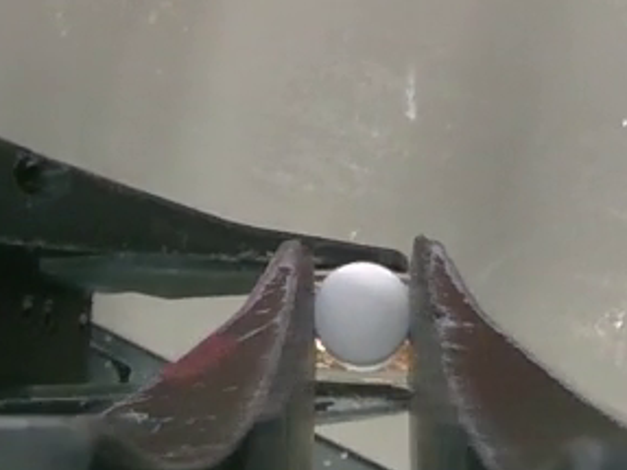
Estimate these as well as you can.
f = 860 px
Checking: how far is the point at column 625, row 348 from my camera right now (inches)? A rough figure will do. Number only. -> 15
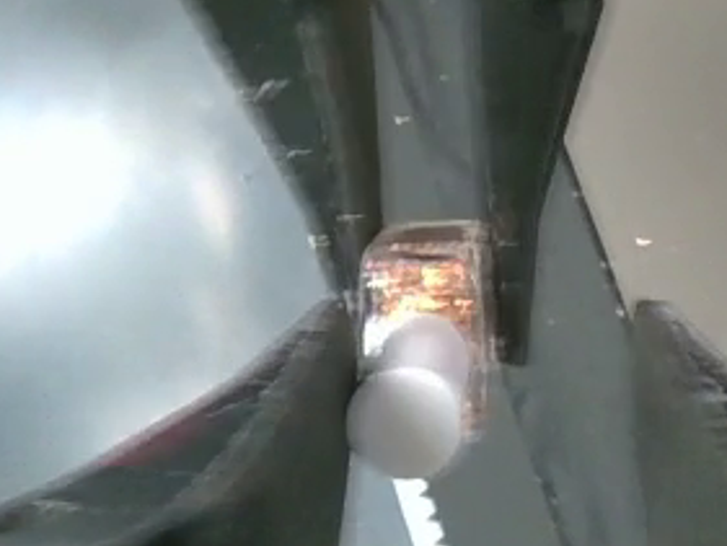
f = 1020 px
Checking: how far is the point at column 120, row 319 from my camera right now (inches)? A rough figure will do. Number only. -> 22
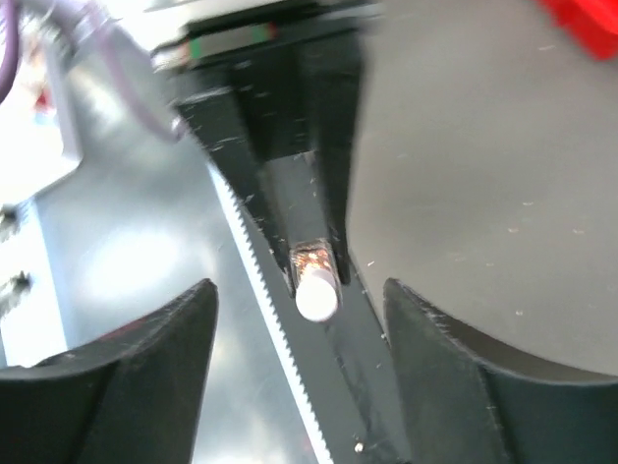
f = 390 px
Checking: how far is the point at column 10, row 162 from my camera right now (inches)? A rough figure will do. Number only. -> 25
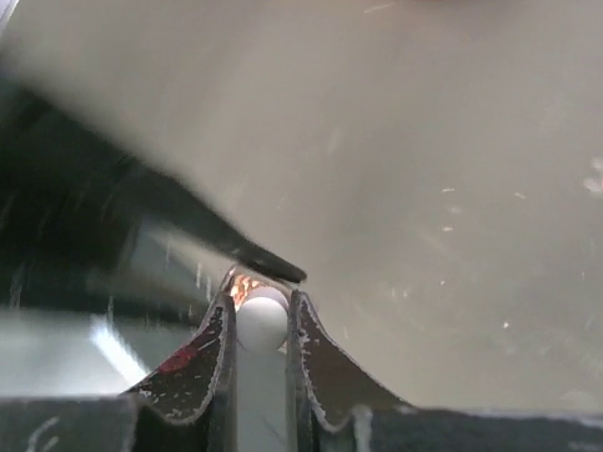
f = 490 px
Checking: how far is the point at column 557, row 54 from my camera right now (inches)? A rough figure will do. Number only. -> 15
